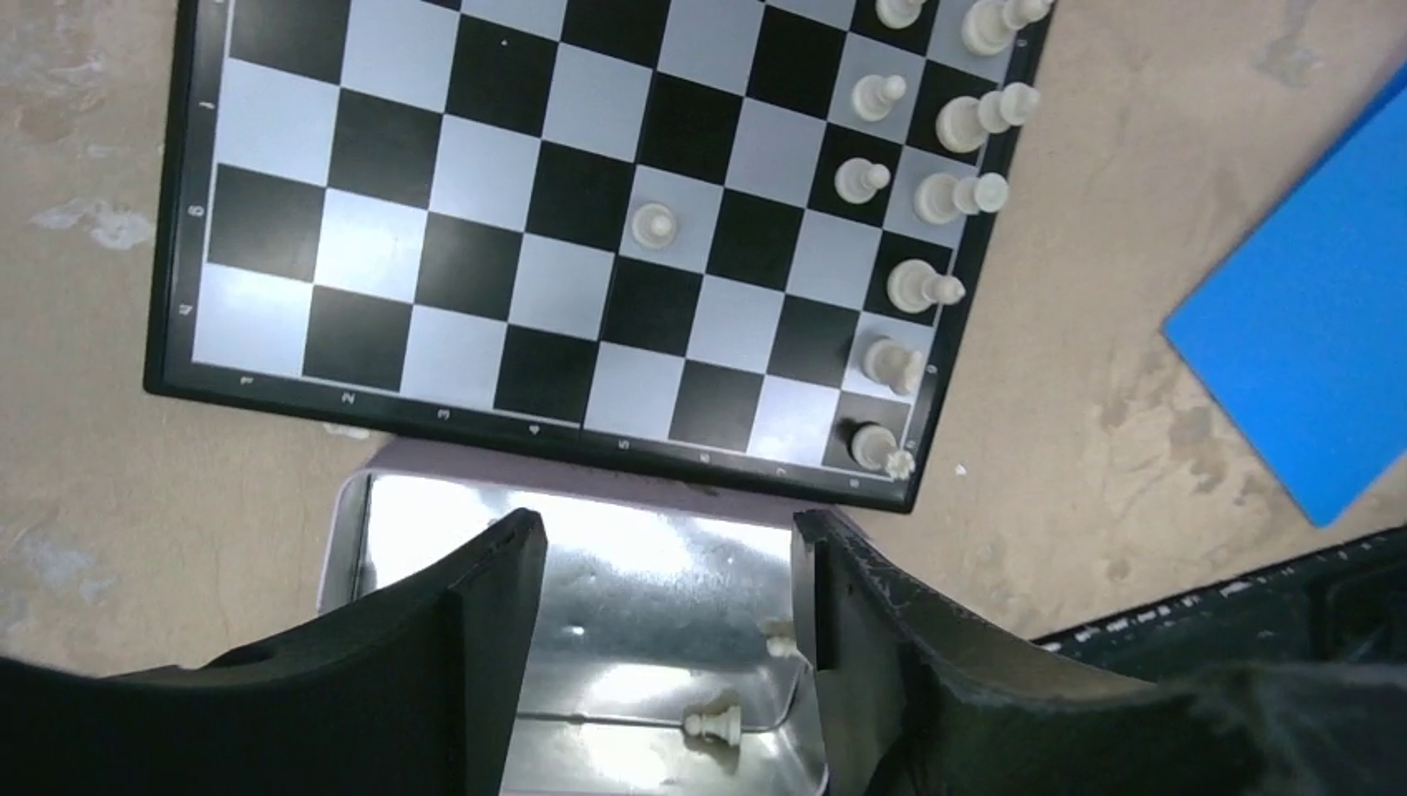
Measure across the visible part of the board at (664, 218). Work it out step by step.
Physical size ≈ 28.3 cm
Opposite edges: (166, 150), (982, 262)
Size in pixels = sqrt((982 - 166)^2 + (262 - 150)^2) = 824 px
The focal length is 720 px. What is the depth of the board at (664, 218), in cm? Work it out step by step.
Distance from the camera = focal length * physical size / size in pixels = 720 * 28.3 / 824 = 24.7 cm
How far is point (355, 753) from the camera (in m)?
0.068
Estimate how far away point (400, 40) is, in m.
0.223
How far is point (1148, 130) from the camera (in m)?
0.302
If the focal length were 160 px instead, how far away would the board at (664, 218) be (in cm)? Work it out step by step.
Distance from the camera = focal length * physical size / size in pixels = 160 * 28.3 / 824 = 5.5 cm
